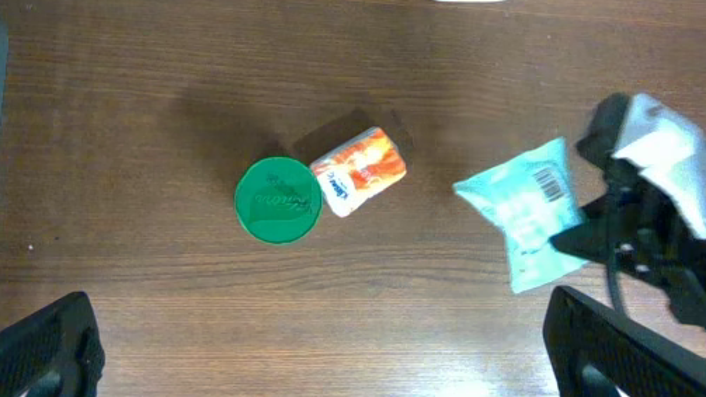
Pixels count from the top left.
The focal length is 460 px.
the green container real width ... 6.3 centimetres
depth at the green packet ... 33.8 centimetres
depth to the green container ... 34.0 centimetres
